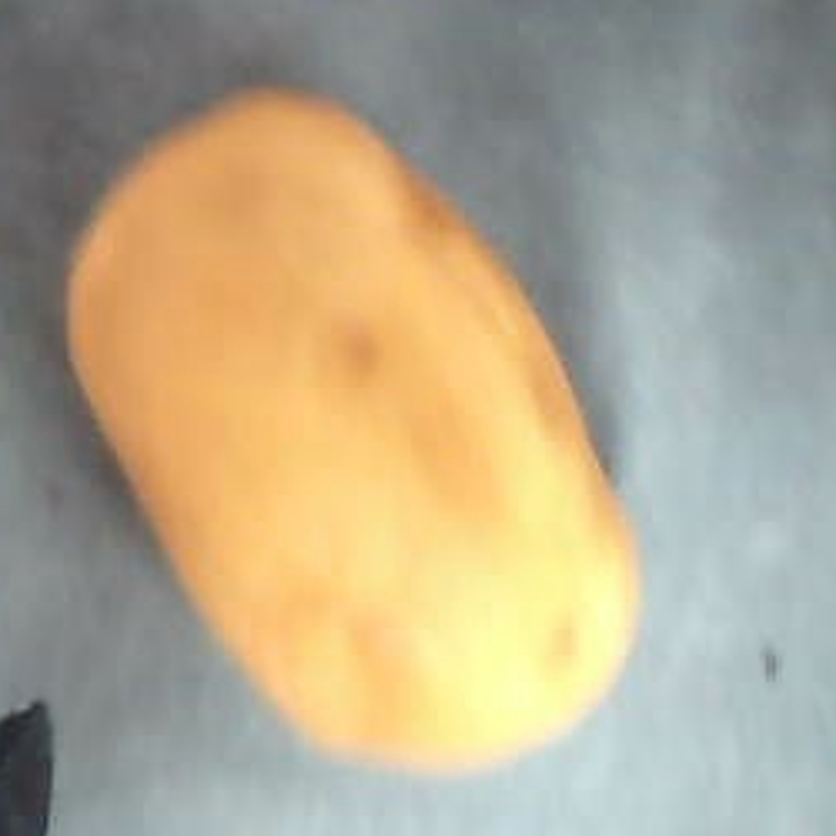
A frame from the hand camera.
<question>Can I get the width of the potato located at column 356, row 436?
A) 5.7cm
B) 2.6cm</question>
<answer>A</answer>
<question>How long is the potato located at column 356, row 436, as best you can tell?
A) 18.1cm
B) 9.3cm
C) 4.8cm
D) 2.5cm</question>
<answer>B</answer>
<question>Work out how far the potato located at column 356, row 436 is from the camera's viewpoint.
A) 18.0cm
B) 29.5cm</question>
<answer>A</answer>
